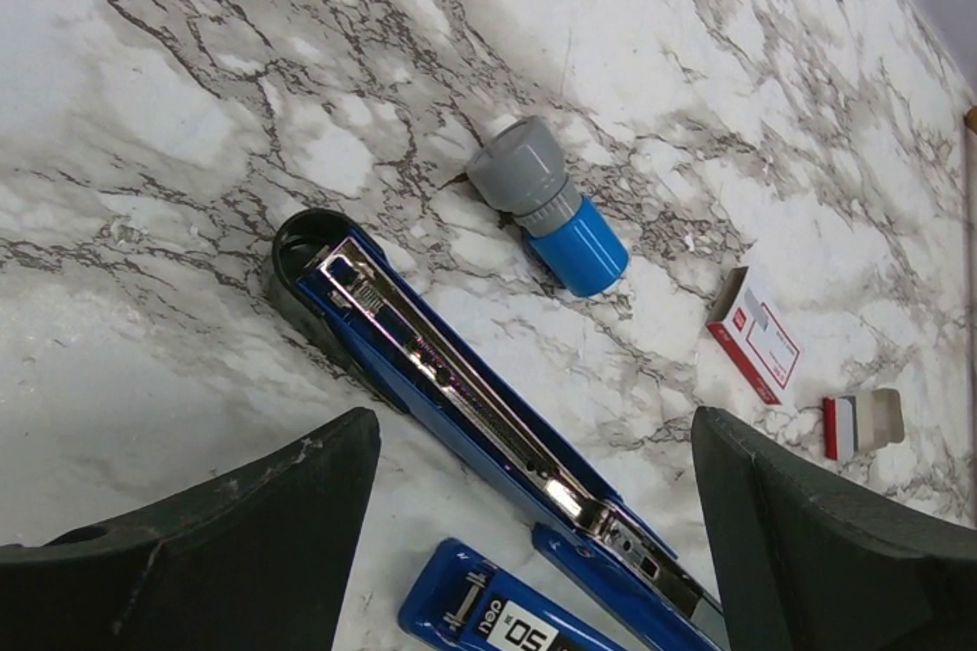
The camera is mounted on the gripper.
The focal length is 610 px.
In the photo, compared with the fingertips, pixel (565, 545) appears lower.
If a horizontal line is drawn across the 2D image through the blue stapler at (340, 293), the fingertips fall below it.
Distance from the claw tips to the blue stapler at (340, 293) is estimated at 6.4 centimeters.
